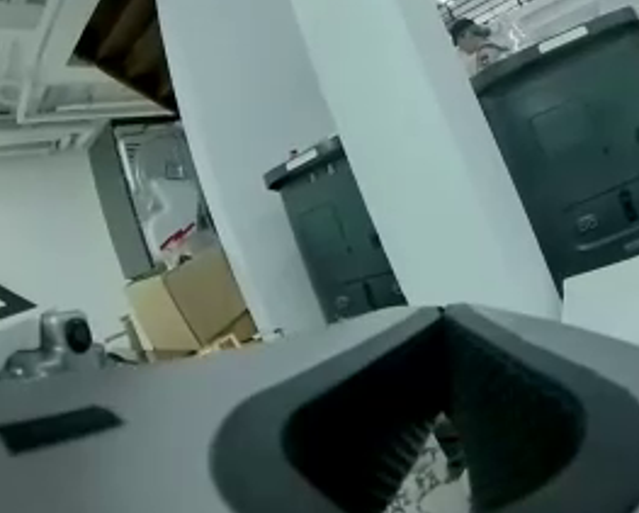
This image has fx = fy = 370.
estimated depth of the spot at (615, 137) (cm):
65.9
the spot at (521, 212) z-depth (cm):
68.9
the spot at (256, 8) camera distance (cm):
114.3
camera depth of the spot at (404, 181) (cm):
60.7
nearer of the spot at (577, 210) and the spot at (438, 127):
spot at (438, 127)
range to the spot at (256, 27) (cm):
117.2
distance the spot at (256, 27) to the spot at (256, 8) (cm):
7.1
